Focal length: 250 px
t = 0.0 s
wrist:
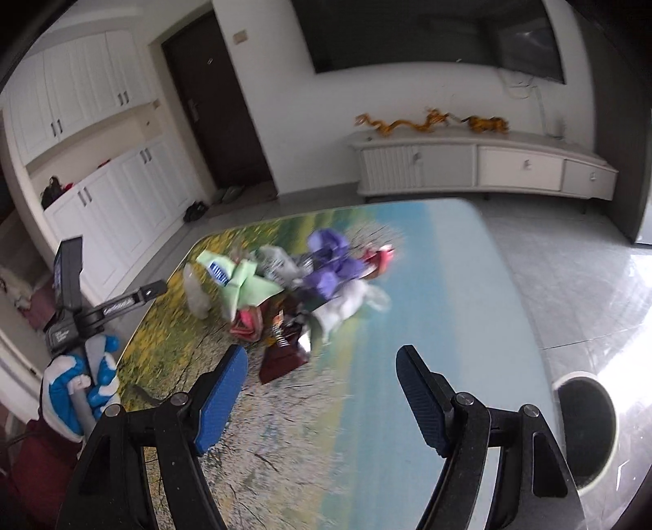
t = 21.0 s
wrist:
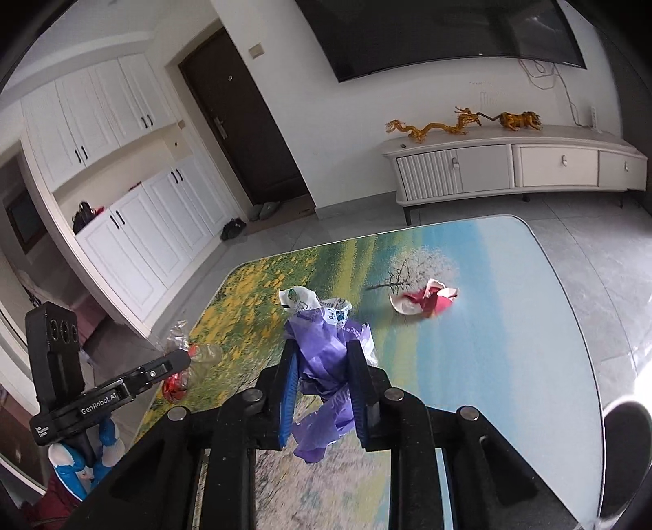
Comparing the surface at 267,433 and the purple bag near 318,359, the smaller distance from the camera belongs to the surface at 267,433.
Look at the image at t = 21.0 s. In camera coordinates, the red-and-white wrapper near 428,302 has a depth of 24 cm.
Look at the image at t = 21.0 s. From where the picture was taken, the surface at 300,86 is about 111 cm away.
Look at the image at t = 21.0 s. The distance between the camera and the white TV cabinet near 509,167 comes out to 84 cm.
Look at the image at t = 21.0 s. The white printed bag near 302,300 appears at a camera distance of 29 cm.
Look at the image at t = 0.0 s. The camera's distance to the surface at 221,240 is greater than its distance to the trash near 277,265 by 20 cm.
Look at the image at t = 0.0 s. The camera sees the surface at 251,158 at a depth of 209 cm.
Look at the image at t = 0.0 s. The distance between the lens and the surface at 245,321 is 27 cm.
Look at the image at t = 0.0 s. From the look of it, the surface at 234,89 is 161 cm from the camera.
